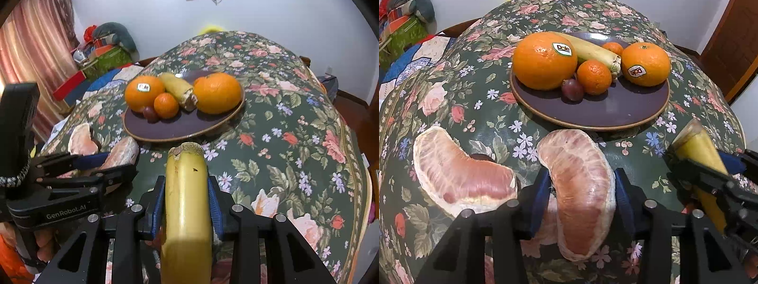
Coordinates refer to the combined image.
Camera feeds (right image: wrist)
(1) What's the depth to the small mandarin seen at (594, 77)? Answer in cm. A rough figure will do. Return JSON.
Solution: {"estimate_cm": 15}
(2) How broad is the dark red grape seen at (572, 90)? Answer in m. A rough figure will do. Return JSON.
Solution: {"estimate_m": 0.02}
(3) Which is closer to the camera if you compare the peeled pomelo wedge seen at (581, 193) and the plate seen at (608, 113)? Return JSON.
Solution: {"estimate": "peeled pomelo wedge"}
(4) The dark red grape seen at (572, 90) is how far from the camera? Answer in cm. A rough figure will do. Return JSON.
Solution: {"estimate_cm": 15}
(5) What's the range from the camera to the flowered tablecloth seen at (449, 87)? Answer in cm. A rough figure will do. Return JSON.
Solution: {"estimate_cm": 14}
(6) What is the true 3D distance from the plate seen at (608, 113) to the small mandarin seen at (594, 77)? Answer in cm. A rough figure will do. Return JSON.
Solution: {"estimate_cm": 4}
